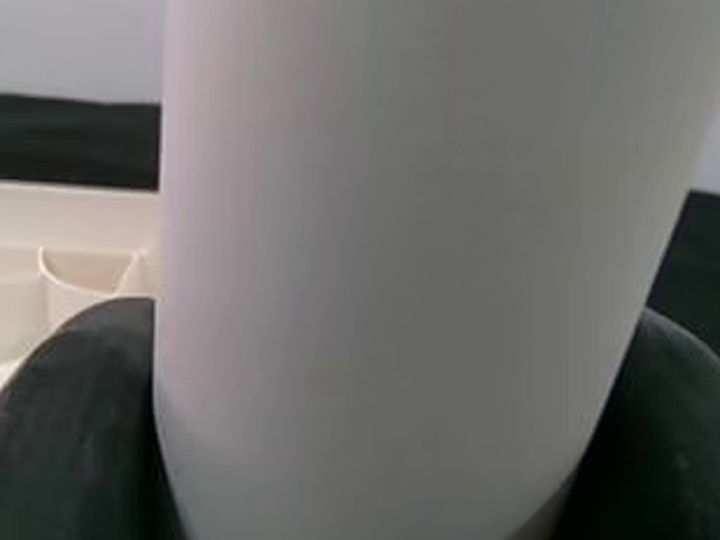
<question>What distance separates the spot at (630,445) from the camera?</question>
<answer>The spot at (630,445) is at a depth of 7.0 cm.</answer>
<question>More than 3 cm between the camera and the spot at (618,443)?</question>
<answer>yes</answer>
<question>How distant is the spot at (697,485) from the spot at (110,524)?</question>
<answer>The real-world distance between the spot at (110,524) and the spot at (697,485) is approximately 3.8 cm.</answer>
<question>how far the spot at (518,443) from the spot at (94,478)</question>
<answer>The spot at (94,478) lies at a distance from the spot at (518,443) of about 2.8 cm.</answer>
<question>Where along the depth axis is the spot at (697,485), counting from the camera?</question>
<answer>The range from the camera to the spot at (697,485) is 6.4 cm.</answer>
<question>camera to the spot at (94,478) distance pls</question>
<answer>From the lens, the spot at (94,478) is about 6.1 cm away.</answer>
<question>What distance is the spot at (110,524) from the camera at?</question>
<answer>The picture puts the spot at (110,524) at a depth of 6.0 cm.</answer>
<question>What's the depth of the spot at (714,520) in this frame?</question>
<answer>From where the picture was taken, the spot at (714,520) is about 6.2 cm away.</answer>
